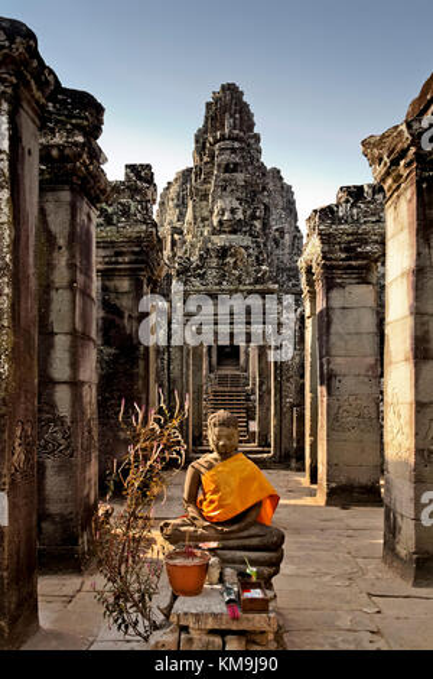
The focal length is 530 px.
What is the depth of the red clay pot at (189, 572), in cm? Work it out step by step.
Endpoints: (187, 547), (187, 596)
Physical size: about 30.2 cm
Size in pixels = 596 - 547 = 49 px
Distance from the camera = focal length * physical size / size in pixels = 530 * 30.2 / 49 = 326.7 cm
